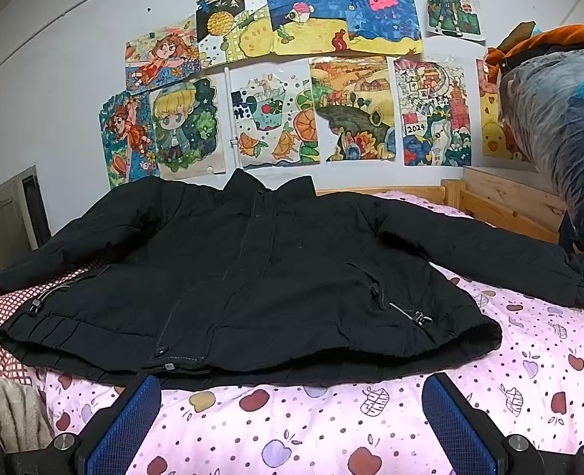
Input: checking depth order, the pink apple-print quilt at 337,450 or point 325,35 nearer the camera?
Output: The pink apple-print quilt at 337,450.
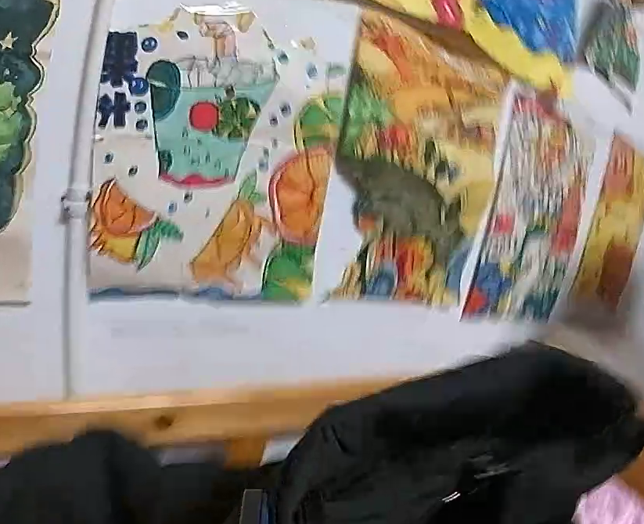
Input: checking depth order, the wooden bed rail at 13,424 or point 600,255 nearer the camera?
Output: The wooden bed rail at 13,424.
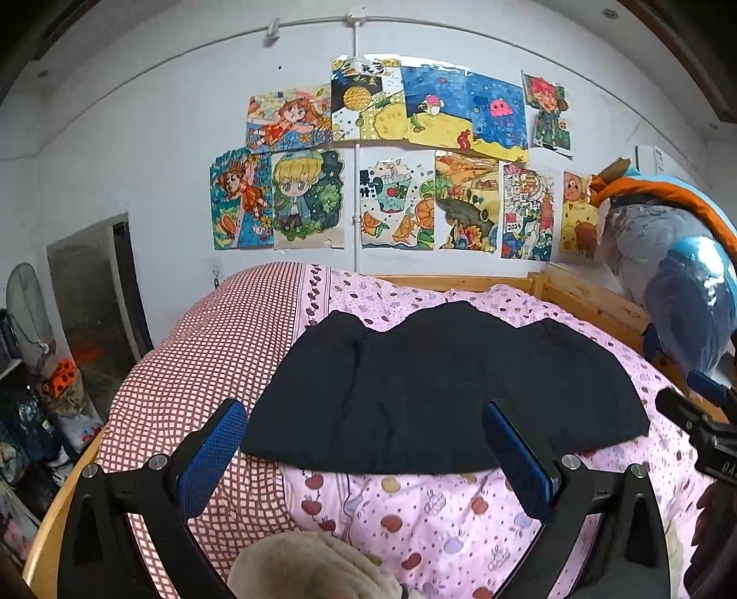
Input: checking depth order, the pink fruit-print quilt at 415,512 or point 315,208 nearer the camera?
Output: The pink fruit-print quilt at 415,512.
